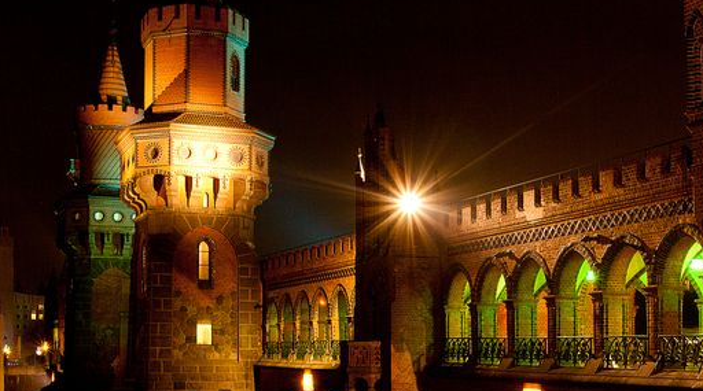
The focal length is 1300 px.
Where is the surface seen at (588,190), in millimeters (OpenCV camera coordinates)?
(4934, -114, 27164)

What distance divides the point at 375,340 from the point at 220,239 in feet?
47.0

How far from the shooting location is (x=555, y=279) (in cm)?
2842

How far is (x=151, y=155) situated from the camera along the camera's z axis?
4528 cm

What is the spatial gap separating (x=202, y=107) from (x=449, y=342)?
684 inches

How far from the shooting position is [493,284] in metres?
32.0

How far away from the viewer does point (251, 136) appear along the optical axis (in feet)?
153

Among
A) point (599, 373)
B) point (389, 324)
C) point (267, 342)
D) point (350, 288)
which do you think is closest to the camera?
point (599, 373)

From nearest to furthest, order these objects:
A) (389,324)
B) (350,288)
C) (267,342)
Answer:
(389,324)
(350,288)
(267,342)

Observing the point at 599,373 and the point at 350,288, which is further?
the point at 350,288

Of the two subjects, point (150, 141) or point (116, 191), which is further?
point (116, 191)

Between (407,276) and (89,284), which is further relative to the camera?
(89,284)

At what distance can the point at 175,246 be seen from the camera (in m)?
45.0

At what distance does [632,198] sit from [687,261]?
1890mm

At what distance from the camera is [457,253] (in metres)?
32.8

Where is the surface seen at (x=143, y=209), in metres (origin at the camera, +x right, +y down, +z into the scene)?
(-7.31, 0.48, 45.59)

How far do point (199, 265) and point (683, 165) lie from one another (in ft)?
81.4

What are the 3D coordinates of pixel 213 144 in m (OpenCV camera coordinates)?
(-4.88, -1.79, 45.86)

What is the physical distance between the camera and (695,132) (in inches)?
870

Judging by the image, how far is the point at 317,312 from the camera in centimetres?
4461

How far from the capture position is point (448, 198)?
3388cm

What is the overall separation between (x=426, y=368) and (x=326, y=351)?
34.3 feet

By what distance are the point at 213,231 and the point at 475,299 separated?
52.4ft
